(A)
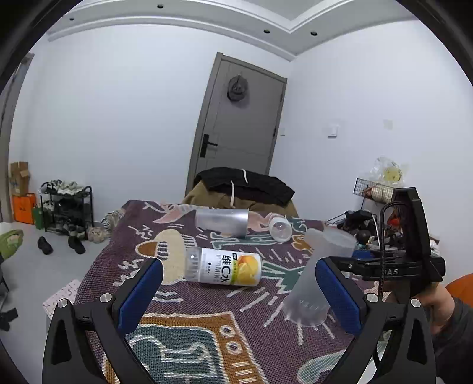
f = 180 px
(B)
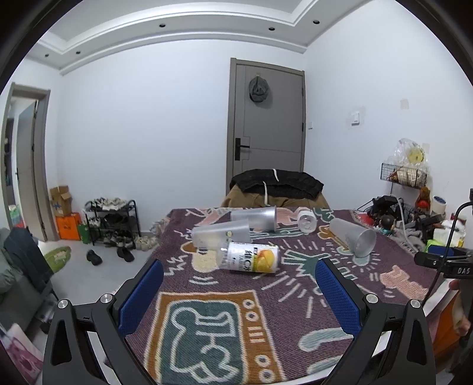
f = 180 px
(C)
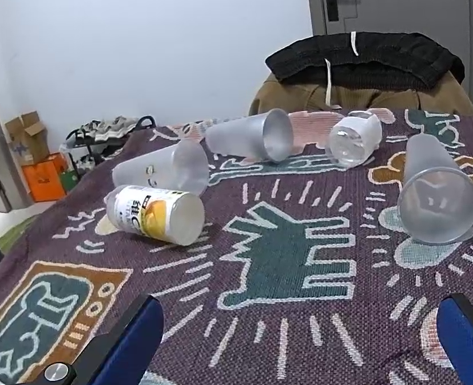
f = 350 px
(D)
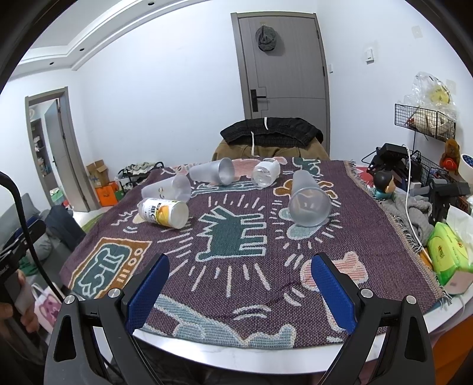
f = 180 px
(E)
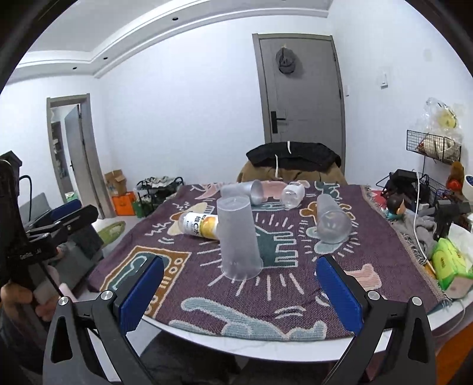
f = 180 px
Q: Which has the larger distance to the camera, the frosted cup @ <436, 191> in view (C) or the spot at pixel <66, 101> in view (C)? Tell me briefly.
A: The spot at pixel <66, 101> in view (C) is further away.
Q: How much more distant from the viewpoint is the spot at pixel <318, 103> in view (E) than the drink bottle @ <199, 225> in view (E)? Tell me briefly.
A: Something like 1.10 m.
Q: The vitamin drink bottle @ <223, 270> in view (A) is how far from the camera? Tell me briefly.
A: I'd say 0.28 m.
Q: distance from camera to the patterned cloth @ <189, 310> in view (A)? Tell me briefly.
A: It's 0.23 m away.
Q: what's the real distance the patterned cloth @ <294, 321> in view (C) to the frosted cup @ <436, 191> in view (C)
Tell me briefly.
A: 0.18 m
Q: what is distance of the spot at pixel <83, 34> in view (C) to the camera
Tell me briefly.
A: Around 2.02 m.
